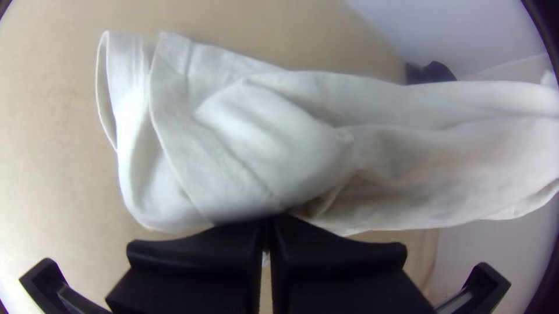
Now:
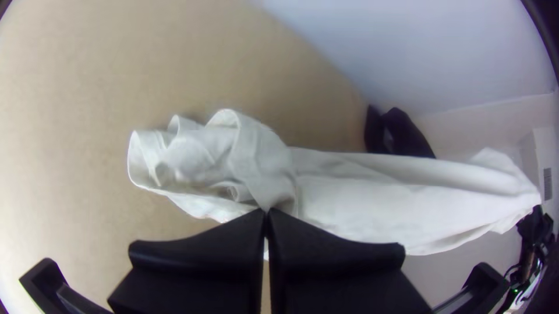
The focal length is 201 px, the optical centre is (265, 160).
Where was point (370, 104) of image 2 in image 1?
[408, 61]
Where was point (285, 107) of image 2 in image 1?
[317, 41]
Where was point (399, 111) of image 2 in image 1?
[440, 65]
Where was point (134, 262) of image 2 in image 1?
on the gripper
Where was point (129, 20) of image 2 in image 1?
out of view
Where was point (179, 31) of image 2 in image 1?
out of view
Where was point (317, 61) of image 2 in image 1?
[343, 7]
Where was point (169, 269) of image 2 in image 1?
on the gripper
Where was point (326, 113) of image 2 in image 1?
[367, 58]
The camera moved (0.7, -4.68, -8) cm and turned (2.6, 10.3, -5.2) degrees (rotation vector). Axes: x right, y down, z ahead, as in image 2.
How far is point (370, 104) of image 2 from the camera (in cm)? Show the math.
In image 1: (408, 61)
Lens distortion: too large to triangulate
Estimated depth ≈ 59.7 cm
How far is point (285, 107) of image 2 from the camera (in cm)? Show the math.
In image 1: (317, 41)
Lens distortion: too large to triangulate
Estimated depth ≈ 29.8 cm
